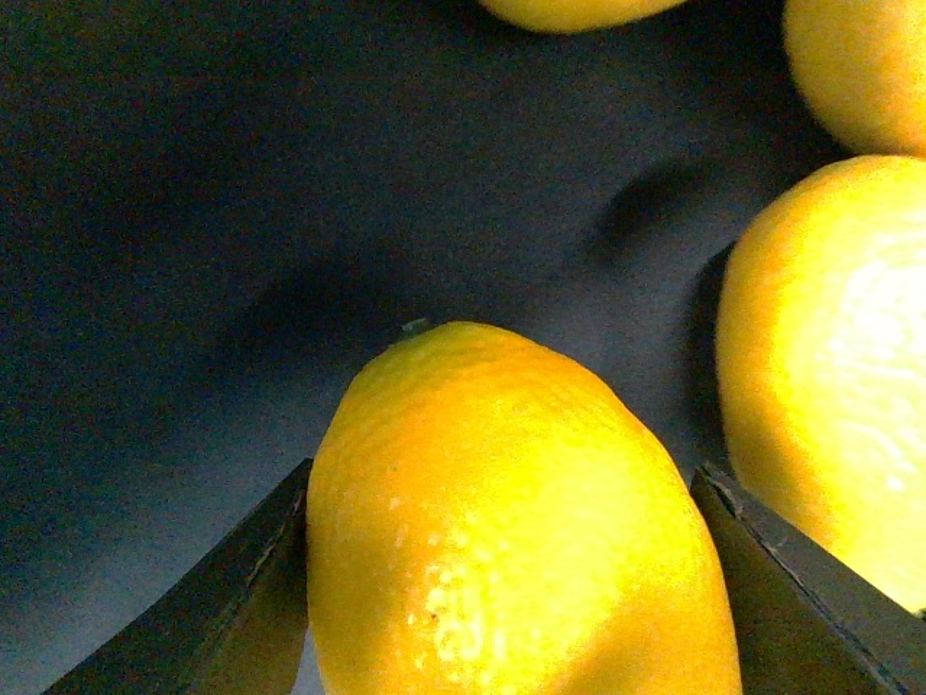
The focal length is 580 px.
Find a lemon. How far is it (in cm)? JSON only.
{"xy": [510, 542], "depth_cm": 6.6}
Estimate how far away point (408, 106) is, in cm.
13.6
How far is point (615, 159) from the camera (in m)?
0.133
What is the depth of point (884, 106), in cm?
9.8
